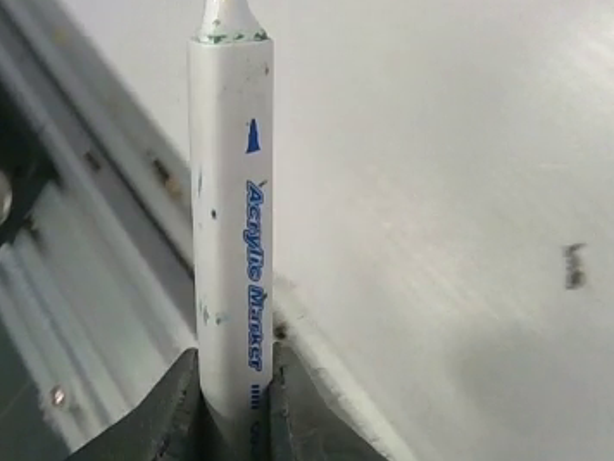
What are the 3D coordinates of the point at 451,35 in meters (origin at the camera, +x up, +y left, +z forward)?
(0.056, -0.041, 0.204)

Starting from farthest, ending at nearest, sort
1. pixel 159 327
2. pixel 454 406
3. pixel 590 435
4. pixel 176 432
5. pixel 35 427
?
pixel 35 427
pixel 159 327
pixel 454 406
pixel 590 435
pixel 176 432

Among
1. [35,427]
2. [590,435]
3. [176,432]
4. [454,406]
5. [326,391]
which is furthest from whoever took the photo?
[35,427]

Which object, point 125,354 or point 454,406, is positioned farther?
point 125,354

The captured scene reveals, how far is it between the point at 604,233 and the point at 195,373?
111 millimetres

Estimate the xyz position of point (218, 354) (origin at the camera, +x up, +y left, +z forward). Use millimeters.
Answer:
(-20, 14, 106)

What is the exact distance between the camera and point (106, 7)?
11.72 inches

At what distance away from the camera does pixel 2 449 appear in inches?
12.43

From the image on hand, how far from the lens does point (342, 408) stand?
0.691ft

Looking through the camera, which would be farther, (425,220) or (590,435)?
(425,220)

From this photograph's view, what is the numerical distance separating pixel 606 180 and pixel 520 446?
0.072m

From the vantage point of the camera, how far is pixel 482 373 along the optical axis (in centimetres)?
18.7

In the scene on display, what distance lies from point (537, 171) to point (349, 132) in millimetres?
61

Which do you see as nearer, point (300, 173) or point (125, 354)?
point (300, 173)

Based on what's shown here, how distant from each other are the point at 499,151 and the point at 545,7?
0.129 ft

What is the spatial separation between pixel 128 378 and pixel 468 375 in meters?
0.142

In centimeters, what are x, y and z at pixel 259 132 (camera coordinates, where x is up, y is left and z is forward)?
(1.4, 0.7, 9.6)

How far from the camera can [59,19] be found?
318mm

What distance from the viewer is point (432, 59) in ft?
0.677

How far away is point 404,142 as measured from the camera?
209 mm

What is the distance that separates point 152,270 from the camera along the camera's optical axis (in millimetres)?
266

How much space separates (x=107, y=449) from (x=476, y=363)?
12.5cm

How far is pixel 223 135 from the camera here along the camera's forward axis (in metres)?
0.095
